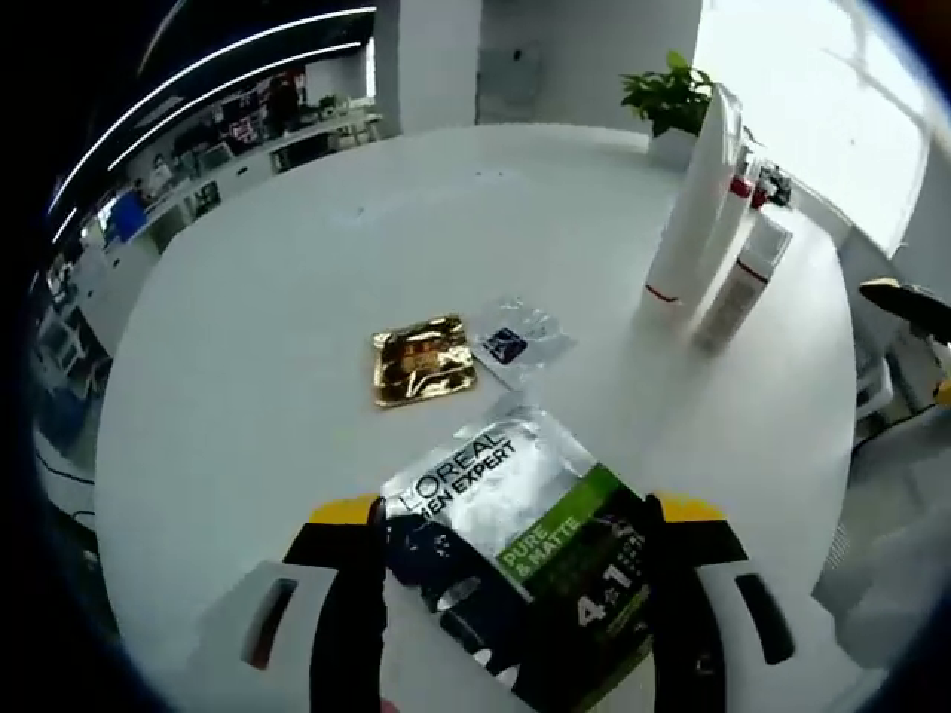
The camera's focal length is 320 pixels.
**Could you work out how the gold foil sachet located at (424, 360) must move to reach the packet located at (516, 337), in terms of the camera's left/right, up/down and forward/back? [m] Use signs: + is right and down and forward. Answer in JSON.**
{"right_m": 0.060, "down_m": -0.016, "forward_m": 0.017}

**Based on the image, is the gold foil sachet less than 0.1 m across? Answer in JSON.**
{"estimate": true}

